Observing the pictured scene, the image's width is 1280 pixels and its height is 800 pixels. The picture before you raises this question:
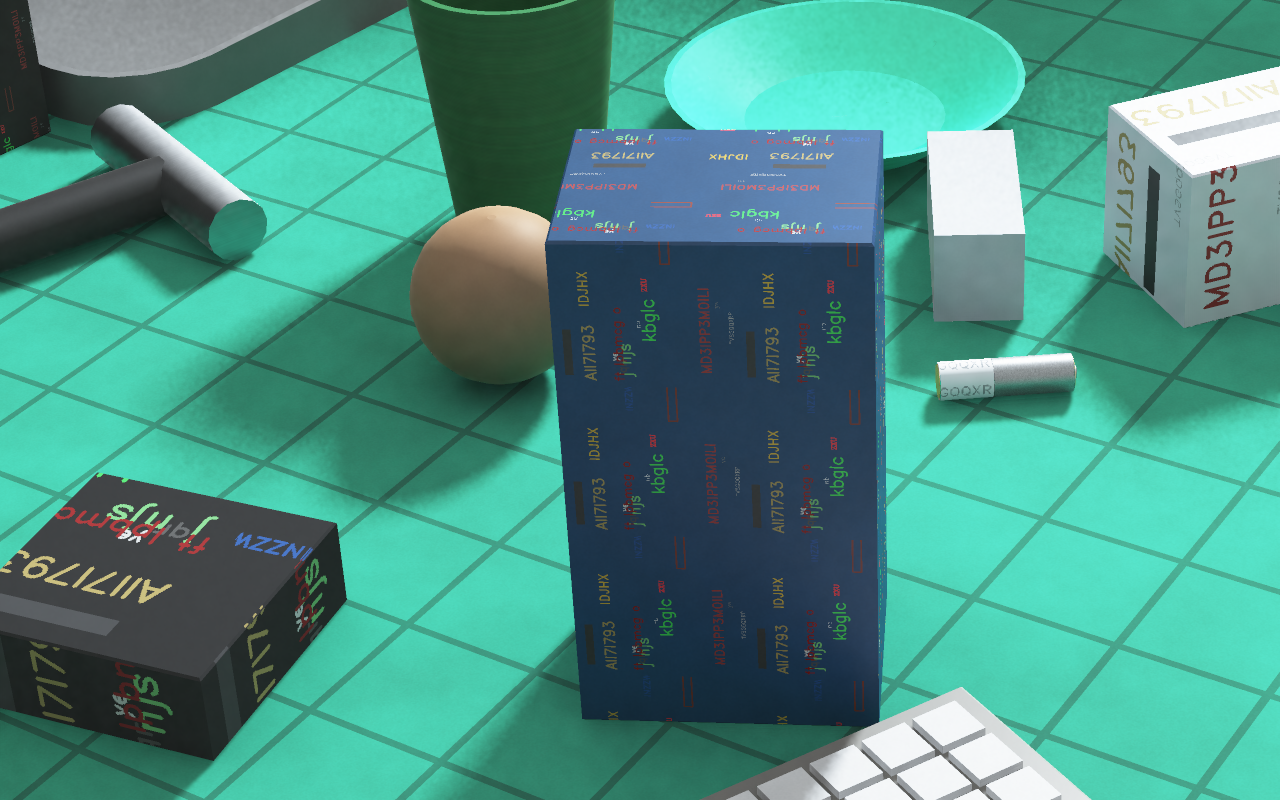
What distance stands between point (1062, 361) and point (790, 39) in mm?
293

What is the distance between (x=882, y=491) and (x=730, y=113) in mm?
380

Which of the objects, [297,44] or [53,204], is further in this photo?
[297,44]

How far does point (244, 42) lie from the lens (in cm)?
133.4

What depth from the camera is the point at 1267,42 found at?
133.2 cm

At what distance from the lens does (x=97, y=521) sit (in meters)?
1.001

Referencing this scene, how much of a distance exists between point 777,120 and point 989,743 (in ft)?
1.457

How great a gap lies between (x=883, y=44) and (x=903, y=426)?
293mm

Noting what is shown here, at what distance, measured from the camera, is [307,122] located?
131.5 cm

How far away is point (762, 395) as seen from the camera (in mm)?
877

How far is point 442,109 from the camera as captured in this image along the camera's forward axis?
117.7 centimetres

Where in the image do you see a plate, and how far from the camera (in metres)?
[848,73], 1.319 metres

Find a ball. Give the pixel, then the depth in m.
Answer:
(486, 295), 1.080 m

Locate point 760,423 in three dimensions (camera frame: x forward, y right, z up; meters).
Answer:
(0.882, 0.036, -0.007)

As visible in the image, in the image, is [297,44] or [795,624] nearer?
[795,624]

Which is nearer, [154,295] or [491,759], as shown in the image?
[491,759]

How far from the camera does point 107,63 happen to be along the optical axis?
4.490 feet

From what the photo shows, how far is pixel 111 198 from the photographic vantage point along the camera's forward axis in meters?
1.221

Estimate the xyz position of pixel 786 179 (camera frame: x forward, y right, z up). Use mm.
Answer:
(880, 43, 65)
